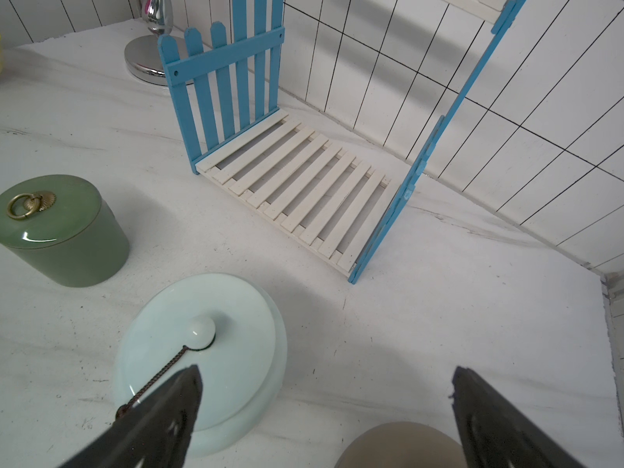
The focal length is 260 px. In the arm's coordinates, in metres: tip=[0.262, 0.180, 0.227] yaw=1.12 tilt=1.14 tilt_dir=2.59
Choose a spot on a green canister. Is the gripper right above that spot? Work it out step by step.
Green canister: at (51, 218)
Where the gripper would land: (279, 428)
Offset right in the image ≈ -0.226 m
Offset up in the image ≈ 0.133 m
Image right, in the arm's axes = (cos(yaw), sin(yaw)) = (cos(1.12), sin(1.12)) = (0.436, 0.900)
Image up, in the arm's axes = (-sin(yaw), cos(yaw)) = (-0.900, 0.436)
Move = offset right × image right + offset up × image up = -0.226 × (0.436, 0.900) + 0.133 × (-0.900, 0.436) = (-0.218, -0.145) m
New position = tip + move = (0.262, 0.180) + (-0.218, -0.145) = (0.044, 0.035) m
Length of the move = √((-0.218)² + (-0.145)²) = 0.262 m
Lined up (within 0.02 m)? 0.262 ≥ 0.02, so no
